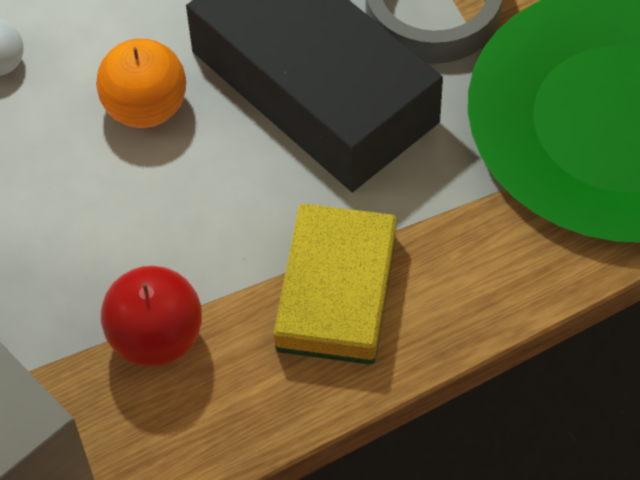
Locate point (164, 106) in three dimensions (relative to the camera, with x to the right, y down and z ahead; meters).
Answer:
(-0.104, -0.090, 1.154)

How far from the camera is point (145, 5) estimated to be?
1.243 m

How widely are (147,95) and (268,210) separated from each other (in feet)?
0.364

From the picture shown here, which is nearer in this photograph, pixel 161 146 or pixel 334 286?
pixel 334 286

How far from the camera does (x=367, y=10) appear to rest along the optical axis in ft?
4.003

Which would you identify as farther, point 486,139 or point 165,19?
point 165,19

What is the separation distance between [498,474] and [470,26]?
634 millimetres

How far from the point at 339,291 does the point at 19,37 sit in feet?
0.988

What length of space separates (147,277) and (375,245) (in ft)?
0.492

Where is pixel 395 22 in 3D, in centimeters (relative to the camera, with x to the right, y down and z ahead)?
(5.3, -15.2, 120.0)

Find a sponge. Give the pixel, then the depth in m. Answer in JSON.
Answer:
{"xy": [335, 284], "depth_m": 1.090}

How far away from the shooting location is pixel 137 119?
3.795 ft

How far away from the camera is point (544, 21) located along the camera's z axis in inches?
47.70

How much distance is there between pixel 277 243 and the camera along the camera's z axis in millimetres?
1137

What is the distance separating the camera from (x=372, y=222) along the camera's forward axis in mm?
1114

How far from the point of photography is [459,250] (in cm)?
113.1

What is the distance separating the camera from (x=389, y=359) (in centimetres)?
109.1

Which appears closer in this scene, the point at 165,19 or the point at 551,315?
the point at 551,315
